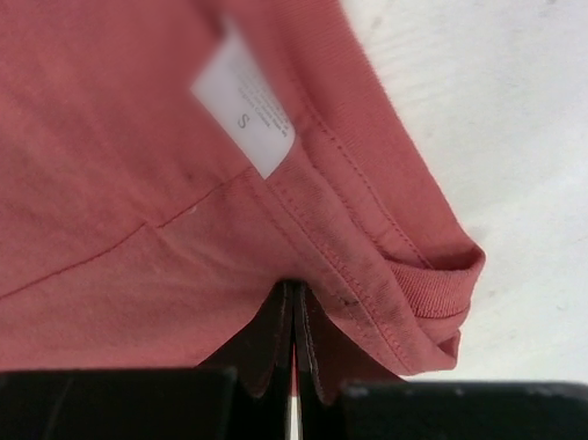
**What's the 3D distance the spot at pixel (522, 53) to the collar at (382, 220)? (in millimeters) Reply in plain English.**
In the real scene, the spot at pixel (522, 53) and the collar at (382, 220) are separated by 61 millimetres, point to point.

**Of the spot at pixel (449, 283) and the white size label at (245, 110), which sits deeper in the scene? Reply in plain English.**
As for the spot at pixel (449, 283) and the white size label at (245, 110), the farther away is the spot at pixel (449, 283).

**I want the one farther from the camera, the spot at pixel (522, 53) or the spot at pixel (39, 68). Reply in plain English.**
For the spot at pixel (522, 53) versus the spot at pixel (39, 68), the deeper object is the spot at pixel (522, 53).

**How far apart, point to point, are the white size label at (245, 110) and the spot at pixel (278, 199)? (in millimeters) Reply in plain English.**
Between the white size label at (245, 110) and the spot at pixel (278, 199), the distance is 26 millimetres.

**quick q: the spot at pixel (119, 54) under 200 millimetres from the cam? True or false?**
True

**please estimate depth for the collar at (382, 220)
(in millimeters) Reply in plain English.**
The distance from the camera to the collar at (382, 220) is 139 millimetres.

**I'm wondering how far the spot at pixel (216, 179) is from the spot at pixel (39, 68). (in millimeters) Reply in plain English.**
A string stretched from the spot at pixel (39, 68) to the spot at pixel (216, 179) would measure 48 millimetres.

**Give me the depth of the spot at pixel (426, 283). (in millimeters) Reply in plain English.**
From the viewpoint of this photo, the spot at pixel (426, 283) is 149 millimetres away.

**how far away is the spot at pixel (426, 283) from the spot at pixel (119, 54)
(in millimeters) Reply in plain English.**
Going straight from the spot at pixel (119, 54) to the spot at pixel (426, 283) covers 111 millimetres.

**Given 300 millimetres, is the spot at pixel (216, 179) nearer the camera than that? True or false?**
True

